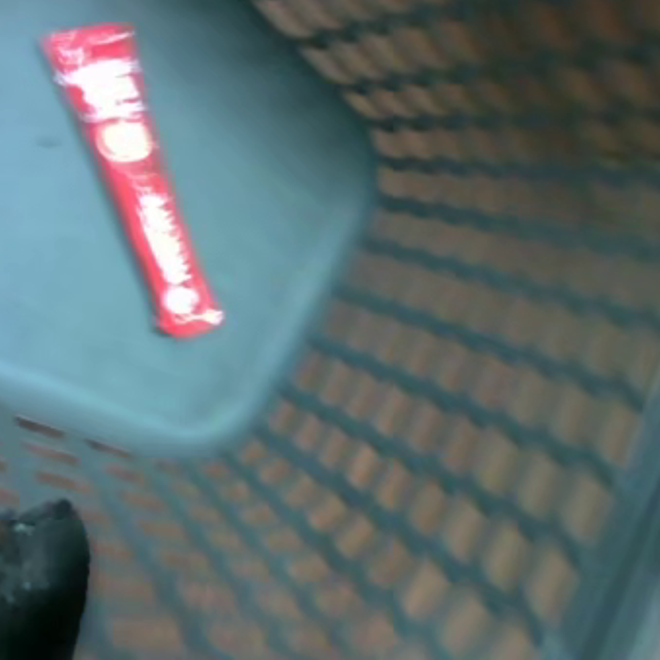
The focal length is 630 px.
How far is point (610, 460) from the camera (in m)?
0.270
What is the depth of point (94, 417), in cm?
31.1
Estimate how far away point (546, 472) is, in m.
0.282
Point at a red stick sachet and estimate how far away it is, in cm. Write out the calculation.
Position in the image: (92, 55)
Endpoints: (84, 27), (183, 337)
Span in pixels = sqrt((183 - 84)**2 + (337 - 27)**2) = 325 px
Real span ~ 15.2 cm
Distance = focal length * real span / span in pixels = 630 * 15.2 / 325 = 29.5 cm
